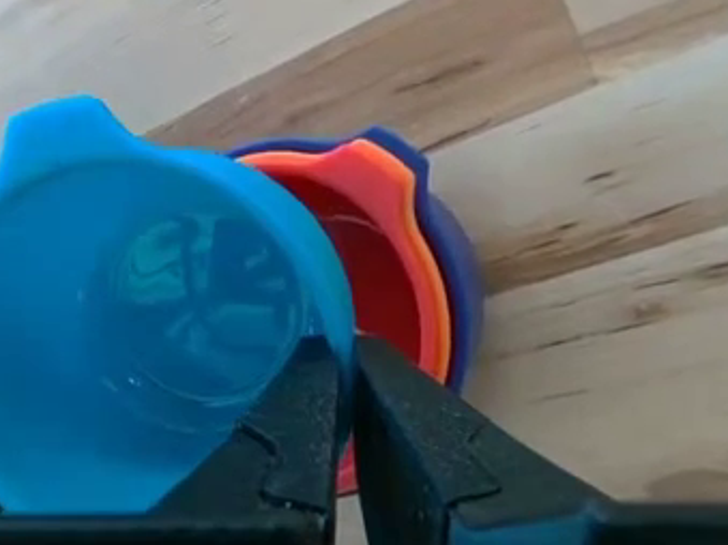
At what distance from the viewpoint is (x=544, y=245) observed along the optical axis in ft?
0.64

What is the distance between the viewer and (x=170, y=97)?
9.05 inches

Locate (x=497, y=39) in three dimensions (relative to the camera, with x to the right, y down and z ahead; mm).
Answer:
(36, -64, 195)

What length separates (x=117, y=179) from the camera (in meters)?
0.11

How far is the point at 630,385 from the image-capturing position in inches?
7.61

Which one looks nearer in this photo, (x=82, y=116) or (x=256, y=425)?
(x=256, y=425)

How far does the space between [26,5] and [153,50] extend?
0.204 feet

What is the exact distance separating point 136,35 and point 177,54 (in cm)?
1.9

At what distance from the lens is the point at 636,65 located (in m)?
0.18

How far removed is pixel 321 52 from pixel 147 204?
4.29 inches

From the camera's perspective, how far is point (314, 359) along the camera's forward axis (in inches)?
3.73

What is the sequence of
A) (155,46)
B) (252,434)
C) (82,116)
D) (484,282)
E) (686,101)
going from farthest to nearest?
(155,46), (484,282), (686,101), (82,116), (252,434)

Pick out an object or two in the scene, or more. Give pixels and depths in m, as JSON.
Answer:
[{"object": "teal cup", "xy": [134, 367], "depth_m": 0.132}]

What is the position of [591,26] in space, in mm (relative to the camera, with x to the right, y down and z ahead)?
(59, -64, 187)

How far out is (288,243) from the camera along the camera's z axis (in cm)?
10.1

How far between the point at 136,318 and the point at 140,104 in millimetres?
128

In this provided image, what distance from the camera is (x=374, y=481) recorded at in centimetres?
8.6
